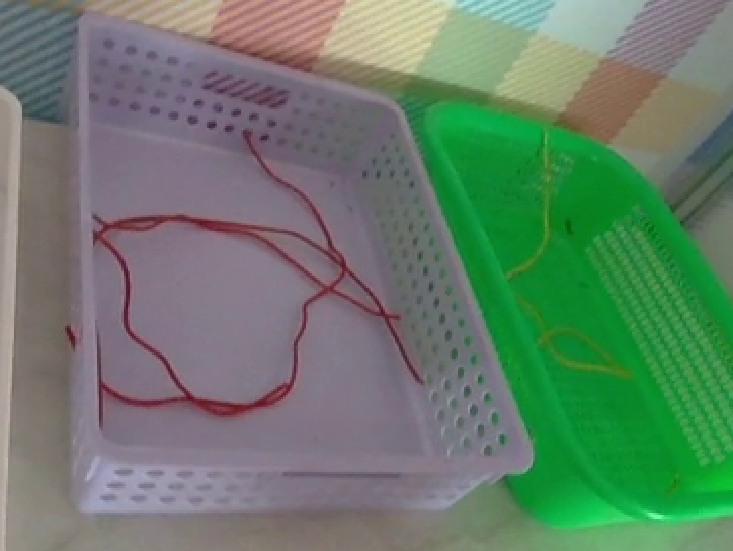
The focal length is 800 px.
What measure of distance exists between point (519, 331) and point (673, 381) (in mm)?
245

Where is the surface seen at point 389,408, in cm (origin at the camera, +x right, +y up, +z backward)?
(1.6, -9.1, -54.3)

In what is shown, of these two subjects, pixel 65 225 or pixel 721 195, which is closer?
pixel 65 225

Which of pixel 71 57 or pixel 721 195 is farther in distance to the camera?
pixel 721 195

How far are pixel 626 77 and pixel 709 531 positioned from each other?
0.41 m

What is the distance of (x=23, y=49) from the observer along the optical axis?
548mm

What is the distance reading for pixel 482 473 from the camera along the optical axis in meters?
0.44

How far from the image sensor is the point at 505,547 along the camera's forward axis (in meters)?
0.51

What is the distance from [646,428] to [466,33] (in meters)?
0.36

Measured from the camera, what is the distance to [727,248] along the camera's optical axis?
90.2cm

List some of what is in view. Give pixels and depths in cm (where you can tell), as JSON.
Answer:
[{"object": "purple basket", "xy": [286, 477], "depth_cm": 39.2}, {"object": "green basket", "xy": [693, 487]}]

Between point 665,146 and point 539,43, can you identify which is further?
point 665,146

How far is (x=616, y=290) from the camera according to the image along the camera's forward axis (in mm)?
745

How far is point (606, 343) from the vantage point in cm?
71.5

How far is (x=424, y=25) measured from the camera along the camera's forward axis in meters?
0.64

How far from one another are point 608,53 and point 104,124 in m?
0.44

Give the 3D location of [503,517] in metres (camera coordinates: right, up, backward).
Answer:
(0.093, -0.164, -0.530)

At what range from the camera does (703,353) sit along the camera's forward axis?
0.67 m
